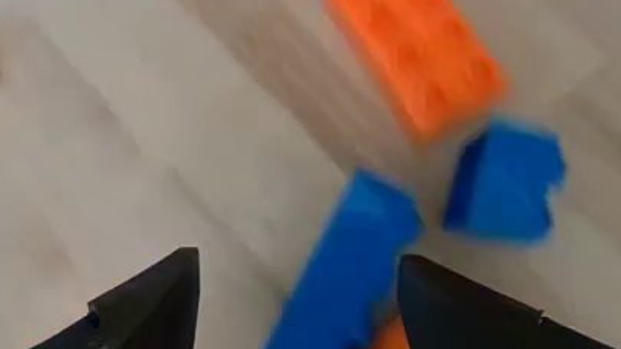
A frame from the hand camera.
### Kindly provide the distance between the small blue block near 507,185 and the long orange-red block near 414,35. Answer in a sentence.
The long orange-red block near 414,35 lies at a distance from the small blue block near 507,185 of about 5.6 centimeters.

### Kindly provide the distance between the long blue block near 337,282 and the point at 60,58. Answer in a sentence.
The point at 60,58 lies at a distance from the long blue block near 337,282 of about 13.6 centimeters.

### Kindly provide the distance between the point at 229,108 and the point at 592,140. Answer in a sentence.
The point at 592,140 lies at a distance from the point at 229,108 of about 12.4 centimeters.

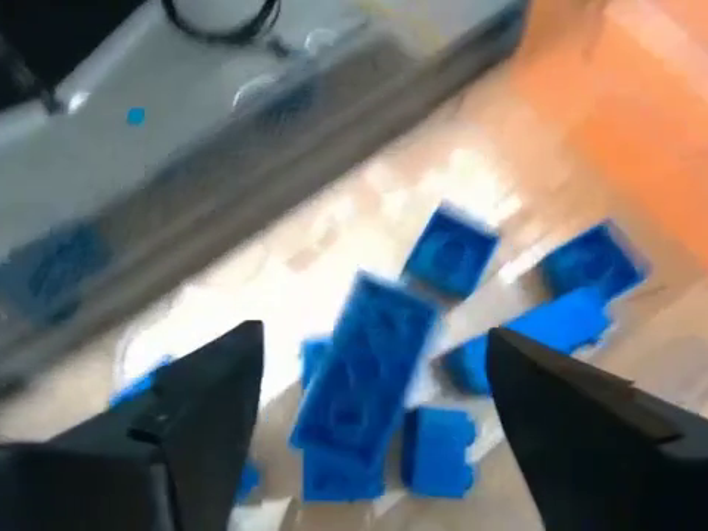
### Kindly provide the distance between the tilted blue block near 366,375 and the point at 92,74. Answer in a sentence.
The point at 92,74 lies at a distance from the tilted blue block near 366,375 of about 130.3 centimeters.

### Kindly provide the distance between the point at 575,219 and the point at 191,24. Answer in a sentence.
The point at 191,24 lies at a distance from the point at 575,219 of about 122.8 centimeters.

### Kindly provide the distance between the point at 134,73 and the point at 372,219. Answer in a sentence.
The point at 372,219 lies at a distance from the point at 134,73 of about 121.6 centimeters.

